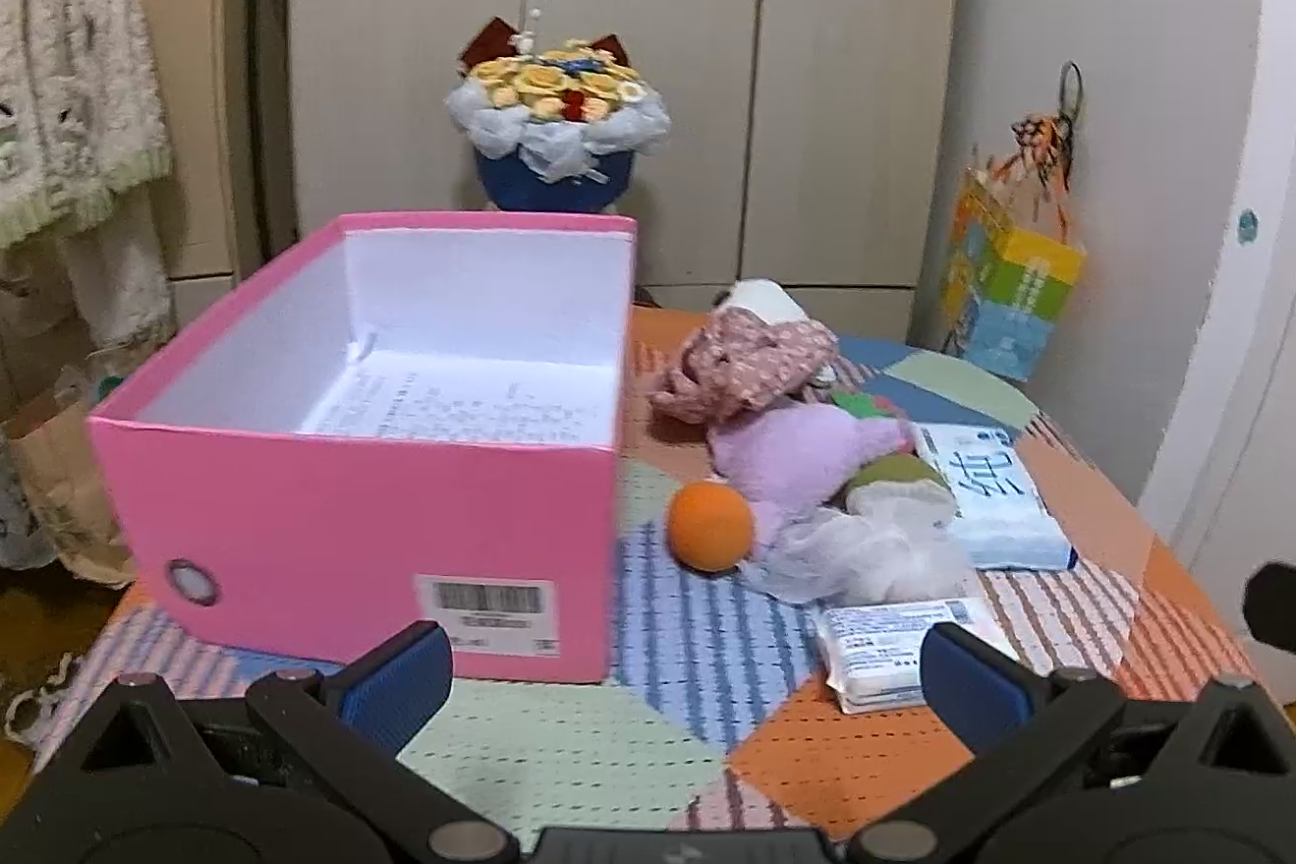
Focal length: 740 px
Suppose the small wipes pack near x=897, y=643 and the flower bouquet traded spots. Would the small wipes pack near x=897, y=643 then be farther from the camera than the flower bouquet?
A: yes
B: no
A
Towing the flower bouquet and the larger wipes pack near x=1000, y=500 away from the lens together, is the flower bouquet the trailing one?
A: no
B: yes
A
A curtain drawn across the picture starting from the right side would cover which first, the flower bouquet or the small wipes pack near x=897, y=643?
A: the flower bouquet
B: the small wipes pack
B
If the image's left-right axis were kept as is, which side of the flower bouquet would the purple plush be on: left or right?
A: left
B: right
B
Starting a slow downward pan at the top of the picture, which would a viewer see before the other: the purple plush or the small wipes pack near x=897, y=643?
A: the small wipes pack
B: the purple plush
B
